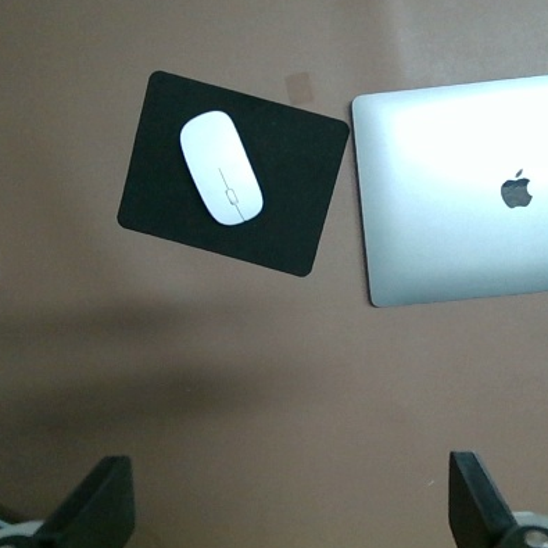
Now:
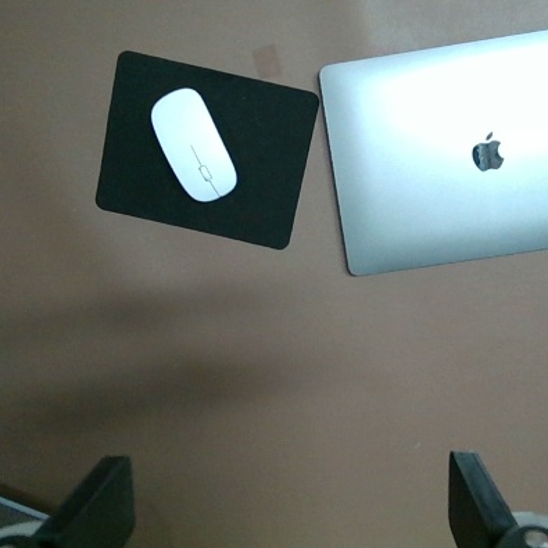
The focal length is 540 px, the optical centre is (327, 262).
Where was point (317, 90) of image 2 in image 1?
[348, 120]
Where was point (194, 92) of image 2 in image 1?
[225, 115]
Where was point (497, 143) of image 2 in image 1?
[526, 181]
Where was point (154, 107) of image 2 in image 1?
[184, 128]
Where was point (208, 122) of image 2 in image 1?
[238, 146]
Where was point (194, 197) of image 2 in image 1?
[219, 220]
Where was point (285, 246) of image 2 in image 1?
[307, 273]
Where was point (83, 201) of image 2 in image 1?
[105, 218]
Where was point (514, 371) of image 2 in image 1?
[532, 410]
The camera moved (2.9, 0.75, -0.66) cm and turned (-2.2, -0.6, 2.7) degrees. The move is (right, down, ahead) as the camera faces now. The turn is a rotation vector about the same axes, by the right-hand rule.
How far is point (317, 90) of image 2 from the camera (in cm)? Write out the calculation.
Match in image 1: (348, 120)
Lens distortion: small
Corrected for the turn = (348, 120) rotated by (2.2, 0.6, -2.7) degrees = (347, 97)
Disparity in x = 347 - 317 = 30 px
Pixels from centre = 347 - 327 = 20 px
Depth = (focal length * move right - pixels from centre * move ahead) / disparity = (540 * 2.9 - 20 * (-0.66)) / 30 = (1566 - (-13.2)) / 30 = 1579.2 / 30 = 52.6 cm
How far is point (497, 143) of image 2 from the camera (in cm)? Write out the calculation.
Match in image 1: (526, 181)
Lens distortion: small
Corrected for the turn = (526, 181) rotated by (2.2, 0.6, -2.7) degrees = (529, 150)
Disparity in x = 529 - 497 = 32 px
Pixels from centre = 529 - 327 = 202 px
Depth = (focal length * move right - pixels from centre * move ahead) / disparity = (540 * 2.9 - 202 * (-0.66)) / 32 = (1566 - (-133.32)) / 32 = 1699.32 / 32 = 53.1 cm
